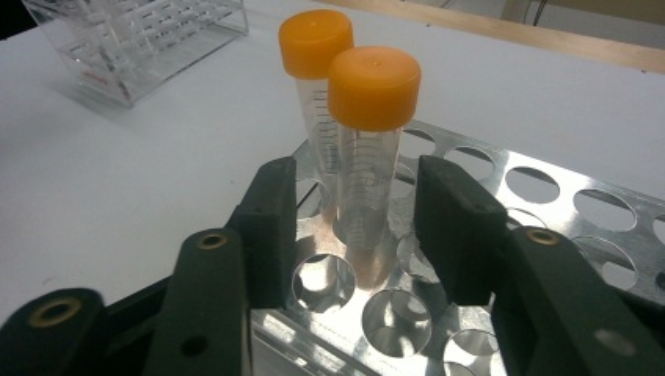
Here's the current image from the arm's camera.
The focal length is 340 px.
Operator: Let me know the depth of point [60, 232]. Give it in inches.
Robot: That's 8.1 in.
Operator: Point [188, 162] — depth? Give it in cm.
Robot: Maybe 24.2 cm.
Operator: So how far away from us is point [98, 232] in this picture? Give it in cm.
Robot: About 20.5 cm from the camera.
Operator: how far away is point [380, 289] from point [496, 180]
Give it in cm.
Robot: Somewhere around 6.2 cm.
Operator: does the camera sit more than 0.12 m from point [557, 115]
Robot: Yep
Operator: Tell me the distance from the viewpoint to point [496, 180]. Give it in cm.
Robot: 12.5 cm, roughly.
